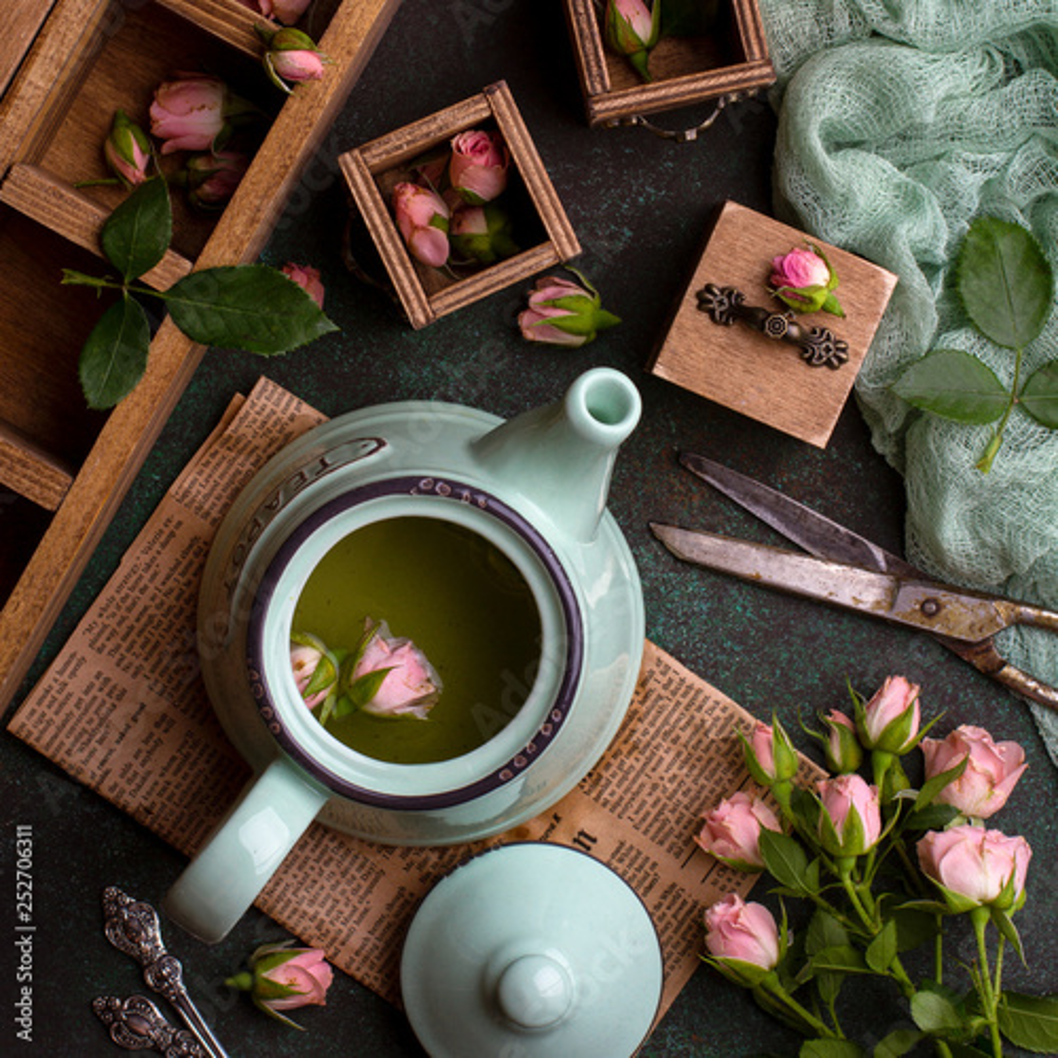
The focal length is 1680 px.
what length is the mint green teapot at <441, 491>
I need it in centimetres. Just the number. 22.5
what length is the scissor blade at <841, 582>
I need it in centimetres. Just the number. 13.8
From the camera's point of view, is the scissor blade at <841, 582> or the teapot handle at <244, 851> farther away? scissor blade
